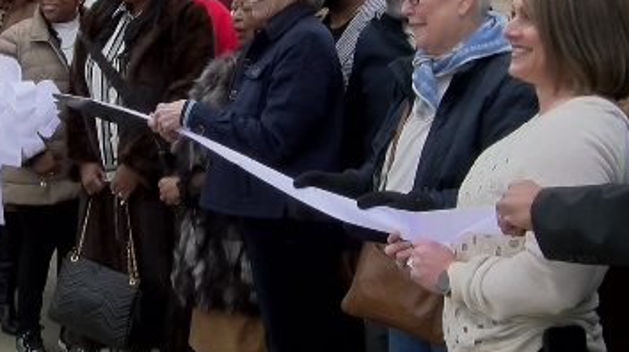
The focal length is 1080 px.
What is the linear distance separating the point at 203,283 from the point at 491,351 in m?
1.82

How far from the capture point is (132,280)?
13.9ft

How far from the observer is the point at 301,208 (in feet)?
10.5

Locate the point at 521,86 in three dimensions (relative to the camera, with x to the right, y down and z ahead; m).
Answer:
(0.48, -0.21, 2.58)

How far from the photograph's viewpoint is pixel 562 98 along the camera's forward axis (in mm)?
2250

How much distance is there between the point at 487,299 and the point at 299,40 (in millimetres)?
1403

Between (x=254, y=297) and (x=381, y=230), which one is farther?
(x=254, y=297)

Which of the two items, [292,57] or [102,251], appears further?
[102,251]

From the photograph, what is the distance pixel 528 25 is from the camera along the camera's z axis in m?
2.23

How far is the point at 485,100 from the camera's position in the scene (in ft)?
8.49

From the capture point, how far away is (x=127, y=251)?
14.2 feet

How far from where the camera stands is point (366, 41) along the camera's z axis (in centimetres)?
353

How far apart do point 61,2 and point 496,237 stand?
10.0ft

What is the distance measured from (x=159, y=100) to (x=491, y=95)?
6.14 feet

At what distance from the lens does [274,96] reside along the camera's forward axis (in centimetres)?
333

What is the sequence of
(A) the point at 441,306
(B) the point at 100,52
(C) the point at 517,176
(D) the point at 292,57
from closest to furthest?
1. (C) the point at 517,176
2. (A) the point at 441,306
3. (D) the point at 292,57
4. (B) the point at 100,52

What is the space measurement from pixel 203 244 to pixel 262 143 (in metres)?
0.70

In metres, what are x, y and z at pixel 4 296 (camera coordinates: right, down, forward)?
(-1.53, 0.60, 5.20)

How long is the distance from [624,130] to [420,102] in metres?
0.72

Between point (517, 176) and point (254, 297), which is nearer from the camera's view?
point (517, 176)

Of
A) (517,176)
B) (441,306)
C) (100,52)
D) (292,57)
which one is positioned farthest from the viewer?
(100,52)

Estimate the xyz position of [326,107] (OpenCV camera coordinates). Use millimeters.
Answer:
(34, -213, 3377)

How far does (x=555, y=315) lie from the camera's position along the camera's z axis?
86.0 inches
